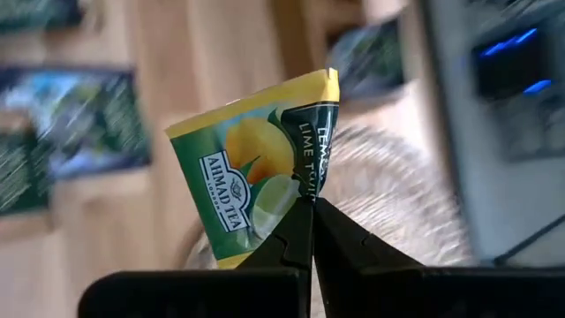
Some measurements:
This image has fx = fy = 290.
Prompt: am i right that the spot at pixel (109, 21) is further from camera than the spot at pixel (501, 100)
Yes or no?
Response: No

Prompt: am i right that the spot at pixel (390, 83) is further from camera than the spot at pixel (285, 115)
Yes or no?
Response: Yes

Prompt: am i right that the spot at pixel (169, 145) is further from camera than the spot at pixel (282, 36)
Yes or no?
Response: No

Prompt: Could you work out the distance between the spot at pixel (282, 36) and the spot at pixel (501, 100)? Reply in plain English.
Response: I get 288 centimetres.

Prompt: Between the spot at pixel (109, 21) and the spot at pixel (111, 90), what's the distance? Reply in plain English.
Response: 5 centimetres or so.

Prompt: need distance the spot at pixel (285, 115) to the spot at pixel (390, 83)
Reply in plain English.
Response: ~17 centimetres

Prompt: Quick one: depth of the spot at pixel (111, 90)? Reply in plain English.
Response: Around 17 centimetres.

